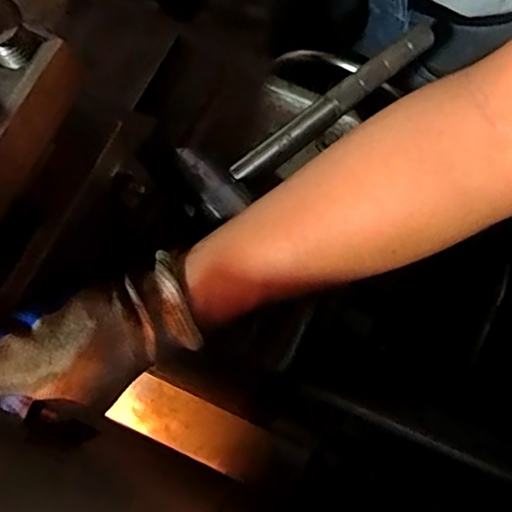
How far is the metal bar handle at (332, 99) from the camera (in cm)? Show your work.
Opposite edges: (237, 180), (432, 29)
True size ≈ 18.4 cm
Size in pixels = sqrt((432 - 237)^2 + (180 - 29)^2) = 247 px
Focal length ≈ 550 px
Distance from the camera = focal length * true size / size in pixels = 550 * 18.4 / 247 = 41.0 cm
